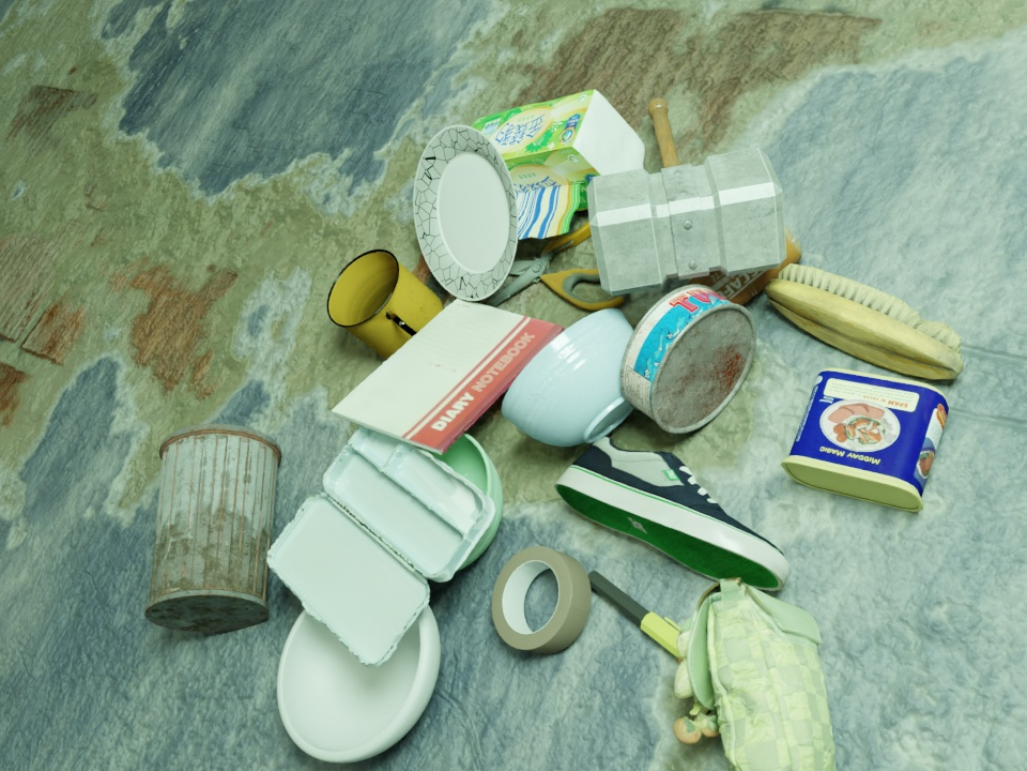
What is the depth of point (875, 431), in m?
0.790
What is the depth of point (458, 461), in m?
0.934
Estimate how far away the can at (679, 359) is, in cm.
88.6
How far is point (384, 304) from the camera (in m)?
1.072
